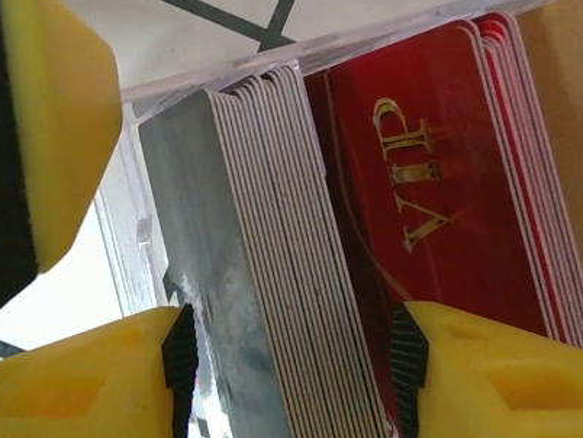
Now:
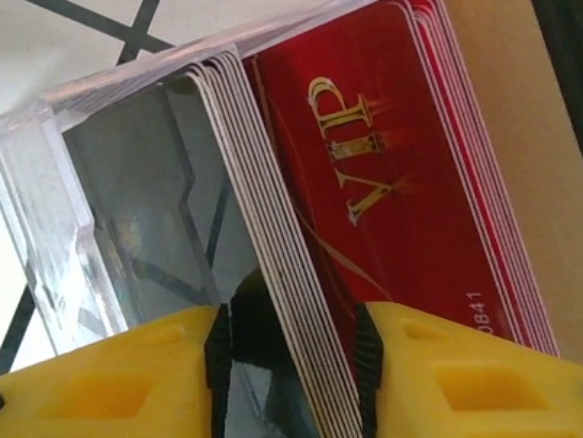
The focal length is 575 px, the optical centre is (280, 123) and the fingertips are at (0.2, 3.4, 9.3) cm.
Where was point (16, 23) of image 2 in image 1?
[164, 27]
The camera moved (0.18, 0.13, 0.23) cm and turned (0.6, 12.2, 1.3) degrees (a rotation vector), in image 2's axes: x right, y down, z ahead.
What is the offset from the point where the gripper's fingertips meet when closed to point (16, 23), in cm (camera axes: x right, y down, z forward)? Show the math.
In image 1: (164, 27)
Lens distortion: small, but the parallax is too slight for a reliable depth
Depth by eye: about 13.7 cm
Right of the camera = (x - centre x) * depth / focal length = (16 - 280) * 13.7 / 575 = -6.3 cm
Down from the camera = (y - centre y) * depth / focal length = (23 - 123) * 13.7 / 575 = -2.4 cm
From the fingertips = (right, down, depth) - fingertips = (-6.3, -2.4, 13.7) - (0.2, 3.4, 9.3) = (-6.5, -5.8, 4.4) cm
If I closed now, would that point be between the fingertips? no
